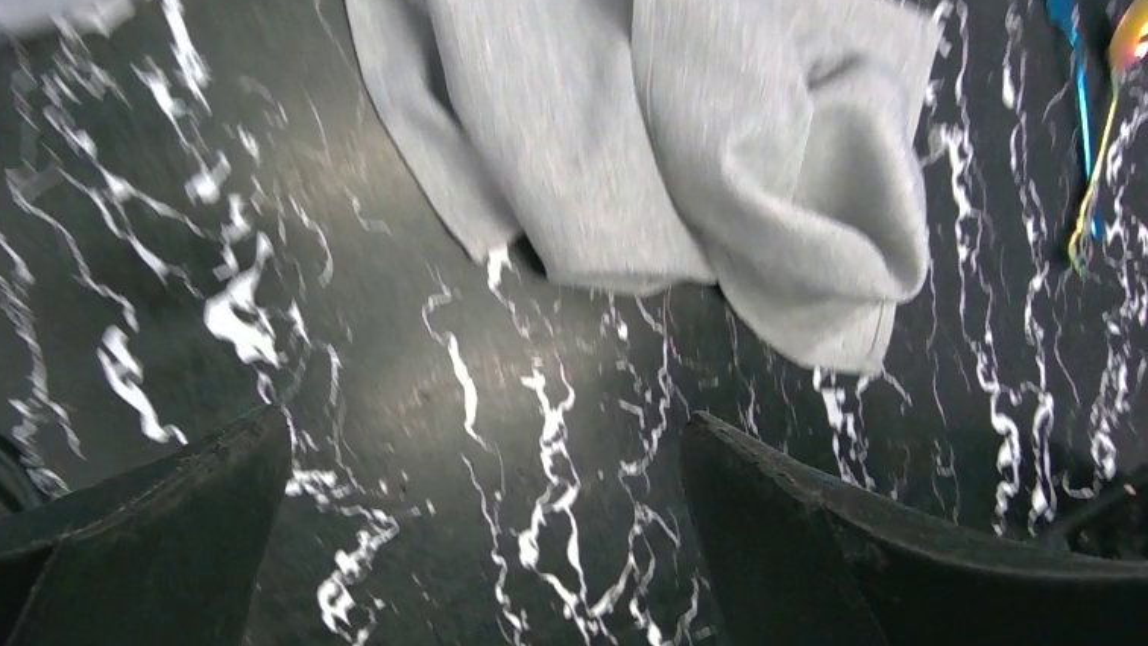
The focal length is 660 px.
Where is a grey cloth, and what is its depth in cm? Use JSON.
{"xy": [653, 117], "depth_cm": 30.5}
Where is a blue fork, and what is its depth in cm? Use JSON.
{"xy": [1060, 0], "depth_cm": 42.5}
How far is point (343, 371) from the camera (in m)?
0.315
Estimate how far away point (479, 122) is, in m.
0.284
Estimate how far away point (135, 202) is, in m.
0.275
